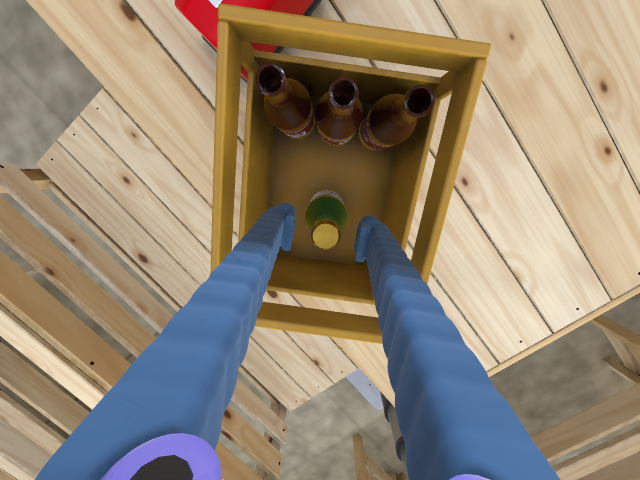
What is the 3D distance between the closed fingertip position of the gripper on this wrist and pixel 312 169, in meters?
0.209

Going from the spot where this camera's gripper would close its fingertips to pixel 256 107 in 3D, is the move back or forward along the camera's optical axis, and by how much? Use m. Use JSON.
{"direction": "forward", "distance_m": 0.037}

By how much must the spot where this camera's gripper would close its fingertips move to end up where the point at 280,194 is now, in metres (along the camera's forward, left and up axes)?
(0.186, 0.079, 0.074)

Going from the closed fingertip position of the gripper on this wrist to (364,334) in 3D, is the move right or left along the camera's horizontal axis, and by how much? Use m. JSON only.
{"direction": "right", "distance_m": 0.043}

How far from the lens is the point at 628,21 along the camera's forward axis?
0.411 m

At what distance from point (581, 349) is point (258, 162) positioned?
201.5 centimetres

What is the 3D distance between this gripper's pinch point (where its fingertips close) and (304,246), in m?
0.216

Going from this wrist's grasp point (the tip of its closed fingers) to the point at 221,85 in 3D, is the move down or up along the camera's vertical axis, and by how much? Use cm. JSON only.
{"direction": "up", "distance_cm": 12.6}

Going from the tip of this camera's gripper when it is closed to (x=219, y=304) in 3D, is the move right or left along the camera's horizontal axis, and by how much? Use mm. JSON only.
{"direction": "left", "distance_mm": 44}

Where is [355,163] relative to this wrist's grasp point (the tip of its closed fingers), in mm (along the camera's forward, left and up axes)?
(168, -56, 125)

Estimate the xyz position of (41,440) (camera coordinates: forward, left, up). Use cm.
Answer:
(106.3, 111.2, -80.0)

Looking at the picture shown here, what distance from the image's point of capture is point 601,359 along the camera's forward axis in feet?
4.879

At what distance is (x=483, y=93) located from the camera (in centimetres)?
44.3

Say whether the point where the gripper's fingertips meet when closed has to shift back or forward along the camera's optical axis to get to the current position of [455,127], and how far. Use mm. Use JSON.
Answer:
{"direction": "back", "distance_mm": 57}

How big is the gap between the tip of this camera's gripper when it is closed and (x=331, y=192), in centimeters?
14.0

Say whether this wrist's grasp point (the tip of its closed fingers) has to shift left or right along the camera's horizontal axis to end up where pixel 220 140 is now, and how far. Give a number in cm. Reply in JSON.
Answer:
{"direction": "left", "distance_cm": 9.8}

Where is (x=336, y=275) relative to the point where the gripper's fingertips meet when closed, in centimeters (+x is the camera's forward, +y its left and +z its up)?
(15.2, -2.2, -7.0)

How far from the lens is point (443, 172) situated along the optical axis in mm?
257

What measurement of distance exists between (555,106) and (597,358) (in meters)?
1.789

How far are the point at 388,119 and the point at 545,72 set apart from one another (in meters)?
0.349
